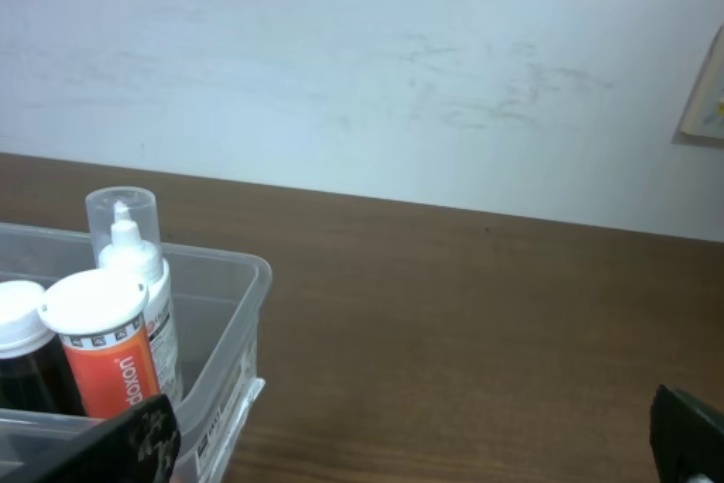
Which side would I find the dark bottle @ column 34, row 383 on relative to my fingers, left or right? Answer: The answer is left.
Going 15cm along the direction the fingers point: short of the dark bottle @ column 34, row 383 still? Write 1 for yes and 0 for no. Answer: 0
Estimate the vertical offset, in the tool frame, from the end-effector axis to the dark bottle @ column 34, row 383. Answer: The gripper should go 5.9cm down.
